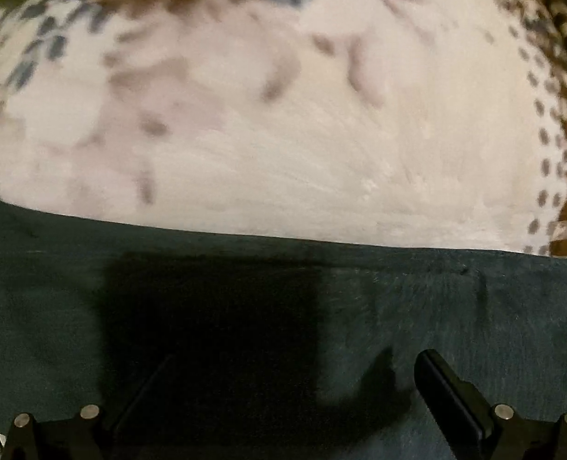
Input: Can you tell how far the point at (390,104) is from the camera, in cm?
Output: 13.9 cm.
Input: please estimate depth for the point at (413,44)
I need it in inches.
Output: 5.2 in.
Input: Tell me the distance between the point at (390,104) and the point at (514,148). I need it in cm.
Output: 10.5 cm.
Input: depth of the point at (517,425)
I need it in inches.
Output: 1.7 in.
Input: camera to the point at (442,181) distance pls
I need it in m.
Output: 0.147 m.
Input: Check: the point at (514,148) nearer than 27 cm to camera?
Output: Yep.
